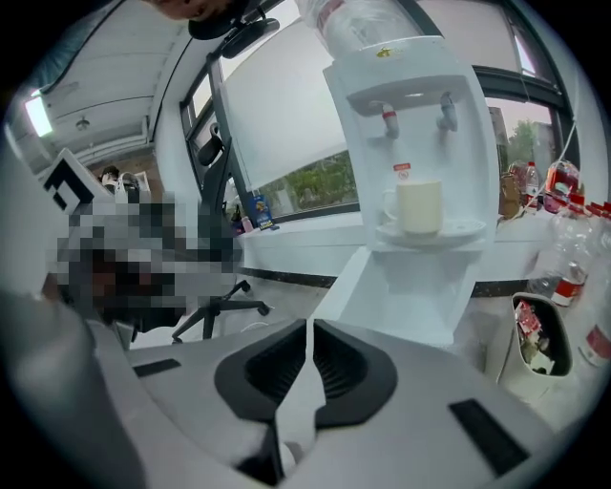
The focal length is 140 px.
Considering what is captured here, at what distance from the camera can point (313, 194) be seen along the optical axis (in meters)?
1.073

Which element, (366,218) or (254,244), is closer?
(366,218)

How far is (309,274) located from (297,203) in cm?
61.6

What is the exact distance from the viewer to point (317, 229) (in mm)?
737

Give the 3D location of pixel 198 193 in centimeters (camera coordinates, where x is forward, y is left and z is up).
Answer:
(161.2, 150.6, 72.9)

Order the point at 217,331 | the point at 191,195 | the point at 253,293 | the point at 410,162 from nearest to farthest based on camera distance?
the point at 410,162 < the point at 217,331 < the point at 253,293 < the point at 191,195

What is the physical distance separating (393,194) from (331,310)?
24.1cm

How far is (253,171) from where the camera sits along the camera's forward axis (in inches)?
47.59

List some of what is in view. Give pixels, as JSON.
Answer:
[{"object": "waste bin", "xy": [535, 338]}, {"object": "white water dispenser", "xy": [410, 162]}]

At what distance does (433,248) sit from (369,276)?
15.2cm

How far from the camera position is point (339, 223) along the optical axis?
2.402 feet

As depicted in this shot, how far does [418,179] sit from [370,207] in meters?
0.120

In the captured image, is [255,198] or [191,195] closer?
[255,198]

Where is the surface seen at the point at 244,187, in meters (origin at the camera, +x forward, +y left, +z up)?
(1.288, 0.626, 0.582)

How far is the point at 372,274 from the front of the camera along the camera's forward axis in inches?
12.60

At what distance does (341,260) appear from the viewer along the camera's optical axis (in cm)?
74.6

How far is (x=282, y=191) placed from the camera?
120.1cm

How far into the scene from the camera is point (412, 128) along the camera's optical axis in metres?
0.200
